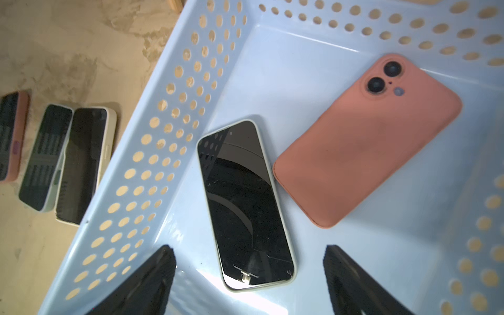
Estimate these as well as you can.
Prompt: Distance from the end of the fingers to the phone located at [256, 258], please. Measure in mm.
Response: 81 millimetres.

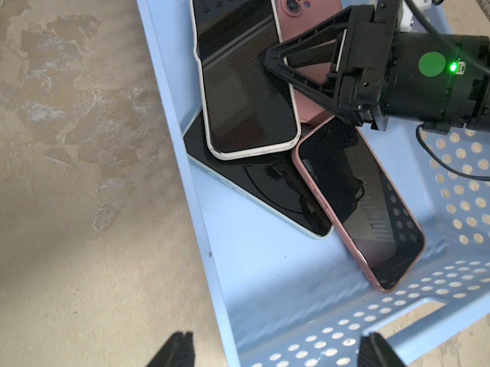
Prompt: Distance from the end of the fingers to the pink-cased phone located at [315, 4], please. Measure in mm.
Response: 307 millimetres.

